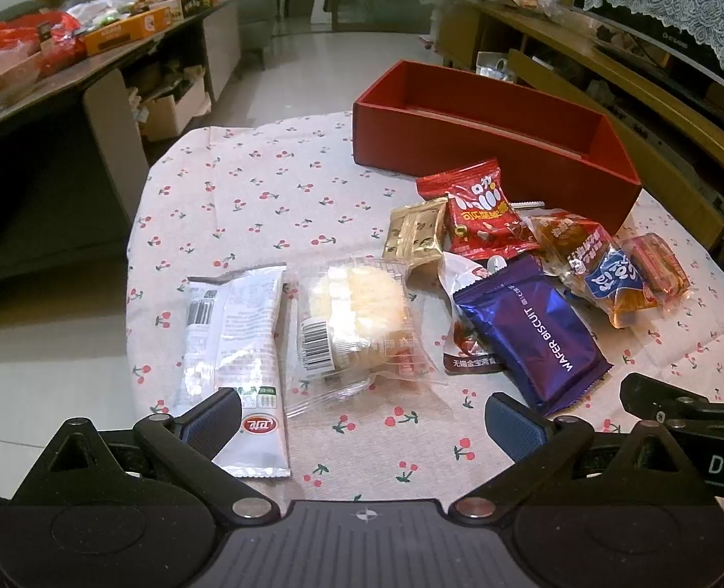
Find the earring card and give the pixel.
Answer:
no earring card in view
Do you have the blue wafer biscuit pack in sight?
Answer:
yes
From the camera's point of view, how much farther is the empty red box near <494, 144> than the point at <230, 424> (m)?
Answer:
0.181 metres
